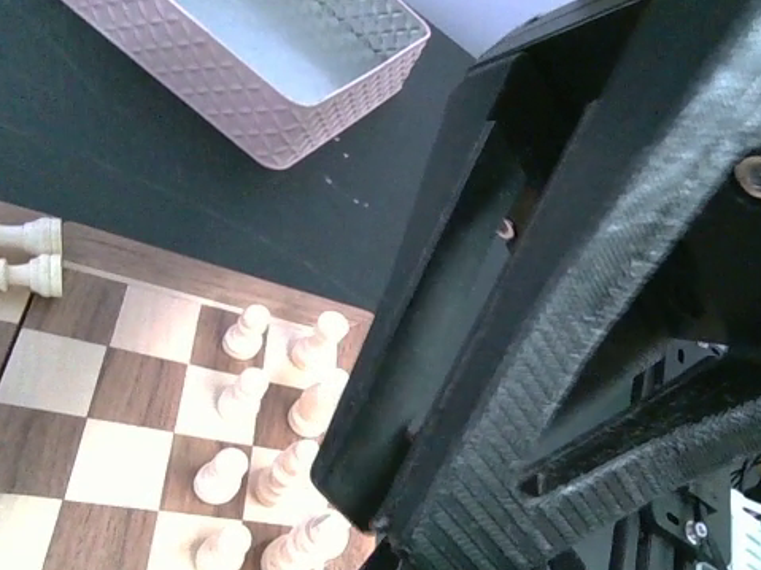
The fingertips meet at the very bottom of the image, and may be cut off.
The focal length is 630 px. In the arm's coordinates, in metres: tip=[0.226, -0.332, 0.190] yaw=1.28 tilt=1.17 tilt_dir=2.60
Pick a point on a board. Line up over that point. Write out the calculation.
Board: pixel (91, 388)
Where the gripper would land: (476, 568)
Error right in the image ≈ -0.076 m
Error up in the image ≈ 0.094 m
Image right, in the arm's axes = (cos(yaw), sin(yaw)) = (cos(1.28), sin(1.28)) = (0.287, 0.958)
Image up, in the arm's axes = (-sin(yaw), cos(yaw)) = (-0.958, 0.287)
Move = error right × image right + error up × image up = -0.076 × (0.287, 0.958) + 0.094 × (-0.958, 0.287) = (-0.112, -0.046) m
Goal = tip + move = (0.226, -0.332) + (-0.112, -0.046) = (0.114, -0.378) m
Distance to move = √((-0.112)² + (-0.046)²) = 0.121 m
Lined up to begin with (within 0.02 m)? 0.121 ≥ 0.02, so no
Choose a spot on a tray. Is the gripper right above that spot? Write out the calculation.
Tray: pixel (281, 54)
Where the gripper would land: (476, 568)
Error right in the image ≈ -0.060 m
Error up in the image ≈ 0.382 m
Image right, in the arm's axes = (cos(yaw), sin(yaw)) = (cos(1.28), sin(1.28)) = (0.287, 0.958)
Image up, in the arm's axes = (-sin(yaw), cos(yaw)) = (-0.958, 0.287)
Move = error right × image right + error up × image up = -0.060 × (0.287, 0.958) + 0.382 × (-0.958, 0.287) = (-0.383, 0.052) m
Goal = tip + move = (0.226, -0.332) + (-0.383, 0.052) = (-0.157, -0.280) m
Distance to move = √((-0.383)² + 0.052²) = 0.387 m
Lined up (within 0.02 m)? 0.387 ≥ 0.02, so no
